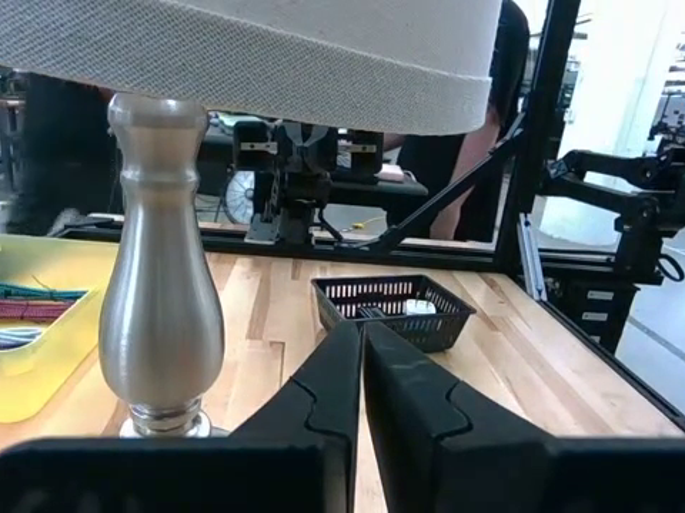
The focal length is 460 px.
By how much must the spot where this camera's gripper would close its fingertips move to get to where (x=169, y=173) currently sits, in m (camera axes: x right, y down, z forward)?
(-0.077, -0.055, 0.081)

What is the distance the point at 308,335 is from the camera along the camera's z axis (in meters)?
0.493

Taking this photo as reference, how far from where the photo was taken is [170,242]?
204 mm

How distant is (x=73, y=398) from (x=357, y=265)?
17.51 inches

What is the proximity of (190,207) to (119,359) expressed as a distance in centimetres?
8.0

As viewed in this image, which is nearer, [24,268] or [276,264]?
[24,268]

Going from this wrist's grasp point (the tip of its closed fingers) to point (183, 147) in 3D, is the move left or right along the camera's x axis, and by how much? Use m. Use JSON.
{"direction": "left", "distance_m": 0.071}

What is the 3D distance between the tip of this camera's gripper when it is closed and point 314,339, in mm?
382

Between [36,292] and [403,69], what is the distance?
0.535 metres

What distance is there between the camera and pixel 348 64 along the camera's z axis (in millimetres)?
94

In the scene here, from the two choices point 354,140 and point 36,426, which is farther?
point 354,140

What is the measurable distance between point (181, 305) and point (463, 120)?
150 millimetres

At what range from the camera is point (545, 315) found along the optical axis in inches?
24.13

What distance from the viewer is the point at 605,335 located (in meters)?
0.778

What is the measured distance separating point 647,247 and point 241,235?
0.647 meters

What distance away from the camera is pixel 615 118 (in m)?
2.983

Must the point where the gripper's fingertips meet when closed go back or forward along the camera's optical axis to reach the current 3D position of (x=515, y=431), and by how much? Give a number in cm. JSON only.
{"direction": "back", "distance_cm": 5.0}

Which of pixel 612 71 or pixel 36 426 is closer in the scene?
pixel 36 426

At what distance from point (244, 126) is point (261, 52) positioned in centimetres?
52.0

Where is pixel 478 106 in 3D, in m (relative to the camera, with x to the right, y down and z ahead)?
(0.040, -0.044, 0.137)

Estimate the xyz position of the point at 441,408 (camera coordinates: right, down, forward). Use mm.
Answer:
(14, 22, 66)

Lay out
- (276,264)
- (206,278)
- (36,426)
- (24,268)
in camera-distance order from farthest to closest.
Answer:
(276,264), (24,268), (36,426), (206,278)

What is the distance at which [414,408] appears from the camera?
2.63 inches

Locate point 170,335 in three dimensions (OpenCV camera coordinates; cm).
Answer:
(-8.0, 3.7, 21.1)

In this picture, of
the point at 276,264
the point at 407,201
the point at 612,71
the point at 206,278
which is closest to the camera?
the point at 206,278

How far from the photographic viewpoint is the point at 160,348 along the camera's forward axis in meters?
0.210

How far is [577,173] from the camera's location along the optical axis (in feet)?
2.462
